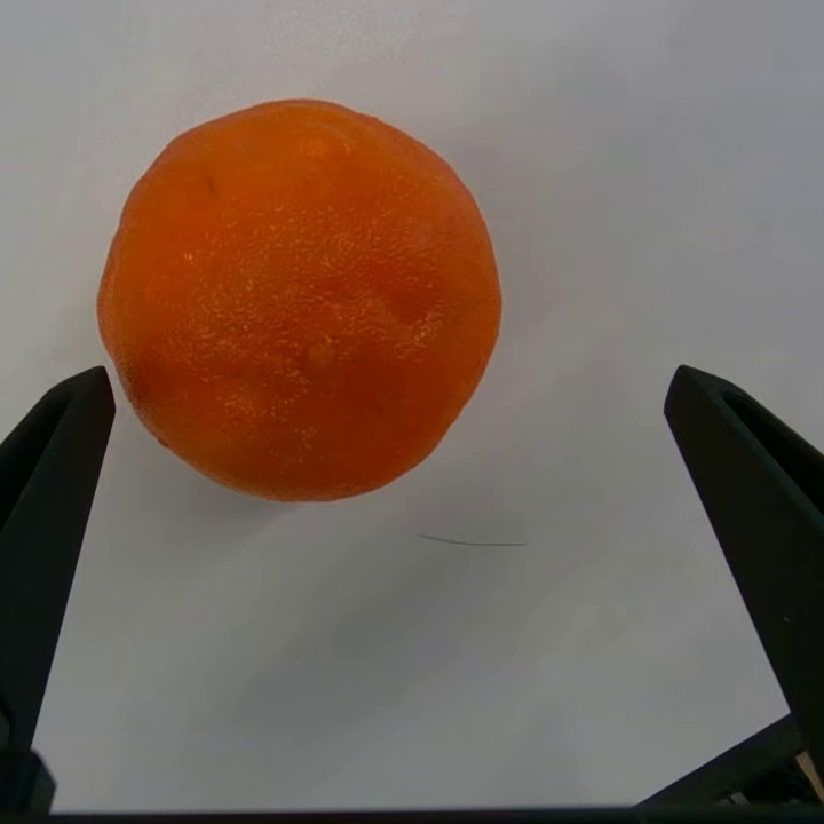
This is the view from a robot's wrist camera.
the orange located at (299, 300) span across: 2.6 inches
